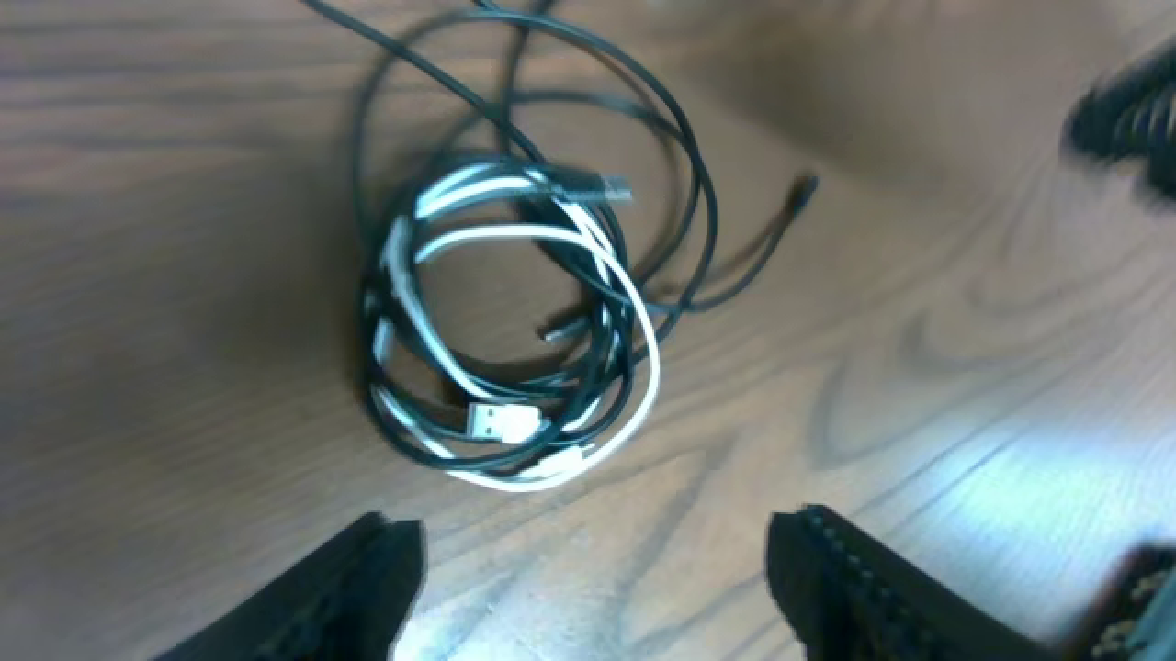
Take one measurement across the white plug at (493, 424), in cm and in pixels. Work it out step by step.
True span: about 2.8 cm
Edges: (467, 424), (542, 424)
Span in pixels = 542 - 467 = 75 px
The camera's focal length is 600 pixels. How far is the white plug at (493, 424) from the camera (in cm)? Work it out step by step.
Depth = focal length * true span / span in pixels = 600 * 2.8 / 75 = 22.4 cm
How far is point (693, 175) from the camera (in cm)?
30.0
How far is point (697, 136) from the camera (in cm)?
30.8
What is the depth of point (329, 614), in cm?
7.2
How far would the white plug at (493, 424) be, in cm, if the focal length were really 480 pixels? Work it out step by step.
Depth = focal length * true span / span in pixels = 480 * 2.8 / 75 = 17.9 cm
